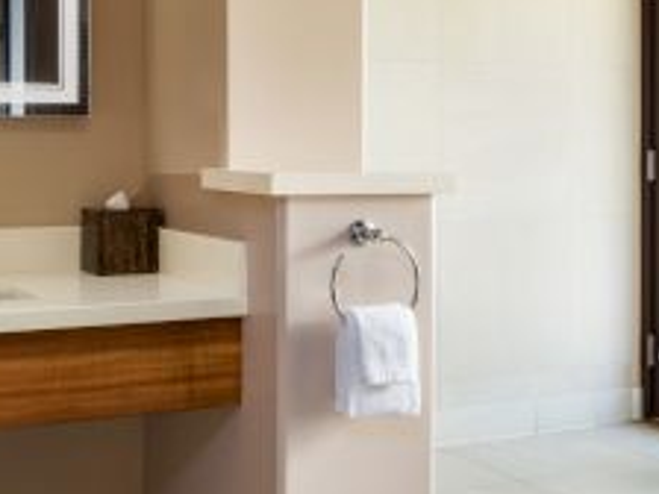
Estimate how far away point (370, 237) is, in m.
2.299
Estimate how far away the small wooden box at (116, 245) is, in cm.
278.9
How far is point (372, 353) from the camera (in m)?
2.217
